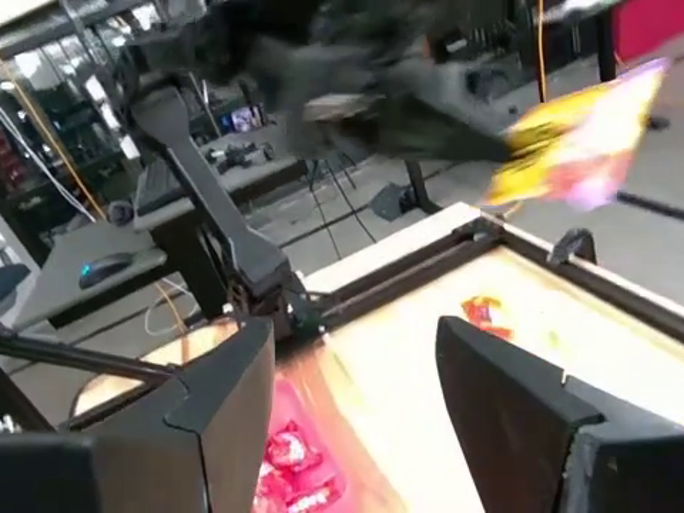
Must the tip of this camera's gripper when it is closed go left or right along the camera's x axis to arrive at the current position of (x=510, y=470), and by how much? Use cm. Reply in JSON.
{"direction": "right", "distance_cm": 2.2}

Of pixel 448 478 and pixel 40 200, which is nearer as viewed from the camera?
pixel 448 478

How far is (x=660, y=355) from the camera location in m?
0.478

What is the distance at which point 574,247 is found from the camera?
0.631 m

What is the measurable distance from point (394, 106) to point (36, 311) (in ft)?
3.364

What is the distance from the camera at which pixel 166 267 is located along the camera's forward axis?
40.80 inches

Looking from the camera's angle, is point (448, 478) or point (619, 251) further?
point (619, 251)

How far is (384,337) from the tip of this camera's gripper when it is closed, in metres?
0.545

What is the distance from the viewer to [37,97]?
296.6cm

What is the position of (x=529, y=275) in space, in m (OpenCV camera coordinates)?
(0.259, 0.027, 0.654)

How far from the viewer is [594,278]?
586 mm

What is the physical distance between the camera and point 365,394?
0.563 m

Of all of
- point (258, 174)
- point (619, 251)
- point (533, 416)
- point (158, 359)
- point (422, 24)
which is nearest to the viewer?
point (533, 416)

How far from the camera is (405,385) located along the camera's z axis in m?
0.554

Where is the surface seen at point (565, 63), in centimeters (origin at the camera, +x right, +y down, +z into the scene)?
(195.5, -169.9, 414.3)

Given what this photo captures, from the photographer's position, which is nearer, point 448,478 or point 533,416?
point 533,416

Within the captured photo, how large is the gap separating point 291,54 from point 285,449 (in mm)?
389

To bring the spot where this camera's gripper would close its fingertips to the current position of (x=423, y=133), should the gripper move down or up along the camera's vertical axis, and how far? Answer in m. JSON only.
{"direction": "up", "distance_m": 0.092}

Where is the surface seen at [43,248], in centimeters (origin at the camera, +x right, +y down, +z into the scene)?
(-218.4, -5.7, 324.7)

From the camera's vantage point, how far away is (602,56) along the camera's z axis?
2.975 meters

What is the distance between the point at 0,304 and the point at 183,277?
7.516ft

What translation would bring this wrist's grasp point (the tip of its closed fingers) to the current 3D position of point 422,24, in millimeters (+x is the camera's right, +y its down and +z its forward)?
(46, -165, 185)

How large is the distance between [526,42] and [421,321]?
2.107 meters

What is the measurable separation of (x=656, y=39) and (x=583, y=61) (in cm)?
52.6

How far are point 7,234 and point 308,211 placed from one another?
6.953 feet

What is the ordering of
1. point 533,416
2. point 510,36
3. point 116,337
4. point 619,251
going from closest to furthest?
1. point 533,416
2. point 619,251
3. point 510,36
4. point 116,337

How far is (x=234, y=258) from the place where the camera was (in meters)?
0.604
